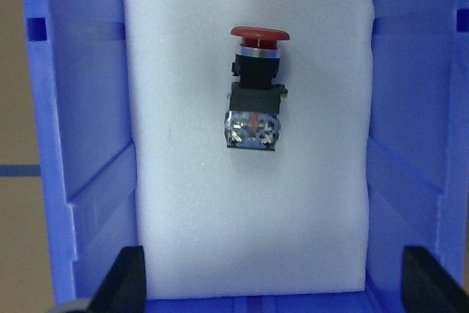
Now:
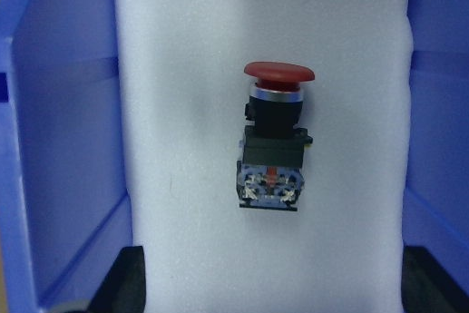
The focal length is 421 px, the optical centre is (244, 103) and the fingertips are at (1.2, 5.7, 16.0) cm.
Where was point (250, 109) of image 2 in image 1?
[236, 65]
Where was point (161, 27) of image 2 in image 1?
out of view
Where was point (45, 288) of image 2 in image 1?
[72, 191]
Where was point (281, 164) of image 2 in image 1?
[261, 111]
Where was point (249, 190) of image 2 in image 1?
[234, 133]
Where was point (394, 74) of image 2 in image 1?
[358, 39]
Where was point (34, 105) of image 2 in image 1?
[64, 50]
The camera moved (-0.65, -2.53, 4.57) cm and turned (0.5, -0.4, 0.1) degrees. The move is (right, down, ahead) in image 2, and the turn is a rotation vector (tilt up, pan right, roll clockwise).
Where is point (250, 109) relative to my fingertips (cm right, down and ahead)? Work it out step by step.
Same point in image 1: (236, 65)
Lens distortion: small
Without the rotation = (236, 65) rotated by (-0.5, 0.4, -0.1) degrees = (239, 69)
Disparity in y = 69 - 109 = -40 px
Pixels from centre = 69 - 103 = -34 px
Depth = (focal length * move down - pixels from centre * move ahead) / disparity = (421 * (-2.53) - (-34) * 4.57) / (-40) = (-1065.13 - (-155.38)) / (-40) = -909.75 / (-40) = 22.7 cm
Right of the camera = (x - centre x) * depth / focal length = (250 - 244) * 22.7 / 421 = 0.3 cm
Down from the camera = (y - centre y) * depth / focal length = (109 - 103) * 22.7 / 421 = 0.3 cm
Offset = (right, down, depth) - fingertips = (0.3, 0.3, 22.7) - (1.2, 5.7, 16.0) = (-0.9, -5.4, 6.7) cm
Between the fingers? no
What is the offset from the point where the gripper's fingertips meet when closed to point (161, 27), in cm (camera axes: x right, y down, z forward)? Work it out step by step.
Same point in image 1: out of view, so can't triangulate
Depth ~ 24.5 cm
Right of the camera = (x - centre x) * depth / focal length = (161 - 244) * 24.5 / 421 = -4.8 cm
Down from the camera = (y - centre y) * depth / focal length = (27 - 103) * 24.5 / 421 = -4.4 cm
Offset = (right, down, depth) - fingertips = (-4.8, -4.4, 24.5) - (1.2, 5.7, 16.0) = (-6.0, -10.1, 8.5) cm
Between the fingers? no
